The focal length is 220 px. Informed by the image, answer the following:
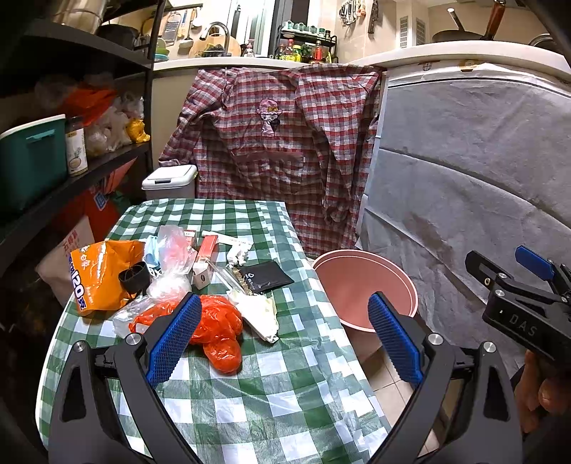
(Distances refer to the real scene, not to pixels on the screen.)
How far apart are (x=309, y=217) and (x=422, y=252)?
52.1 cm

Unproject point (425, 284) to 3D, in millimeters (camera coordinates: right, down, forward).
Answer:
(316, 118, 414)

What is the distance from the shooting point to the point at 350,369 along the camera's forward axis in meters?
0.231

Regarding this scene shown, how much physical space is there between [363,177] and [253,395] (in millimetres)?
659

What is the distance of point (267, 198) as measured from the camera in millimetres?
942

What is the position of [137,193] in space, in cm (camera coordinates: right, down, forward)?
(-69.7, -18.0, 84.7)

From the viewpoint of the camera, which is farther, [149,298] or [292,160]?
[292,160]

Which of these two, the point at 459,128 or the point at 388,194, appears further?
the point at 388,194

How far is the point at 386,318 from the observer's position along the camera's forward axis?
0.289 ft

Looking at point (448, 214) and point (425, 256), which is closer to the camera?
point (448, 214)

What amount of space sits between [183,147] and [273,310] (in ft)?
2.736

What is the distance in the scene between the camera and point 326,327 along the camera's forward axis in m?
0.290

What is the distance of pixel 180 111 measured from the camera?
0.754m

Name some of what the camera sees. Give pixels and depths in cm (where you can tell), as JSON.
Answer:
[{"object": "black pouch", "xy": [266, 277], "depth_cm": 36.7}, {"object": "red box", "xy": [201, 258]}, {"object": "tabletop", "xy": [271, 393], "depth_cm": 20.0}, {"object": "plaid shirt", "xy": [278, 143], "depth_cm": 79.5}, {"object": "clear bag", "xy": [171, 264]}, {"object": "red bag", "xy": [218, 328], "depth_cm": 21.1}]

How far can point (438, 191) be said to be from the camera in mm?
378

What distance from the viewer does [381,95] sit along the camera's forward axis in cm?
53.1

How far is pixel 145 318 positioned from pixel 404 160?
2.000 feet

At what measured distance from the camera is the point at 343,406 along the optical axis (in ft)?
0.607
